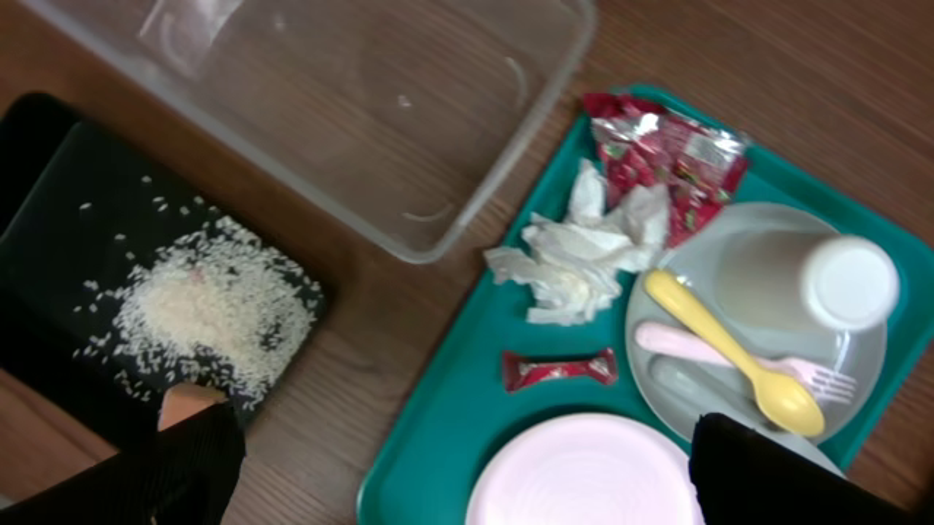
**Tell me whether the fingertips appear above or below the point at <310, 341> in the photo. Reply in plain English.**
In the photo, the fingertips are below the point at <310, 341>.

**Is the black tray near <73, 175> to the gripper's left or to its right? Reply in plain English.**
Left, that's it.

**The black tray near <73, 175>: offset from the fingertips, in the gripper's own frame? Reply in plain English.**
It's 12.3 inches to the left, 1.1 inches down and 11.6 inches forward in the gripper's frame.

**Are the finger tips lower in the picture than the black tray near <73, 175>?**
Yes.

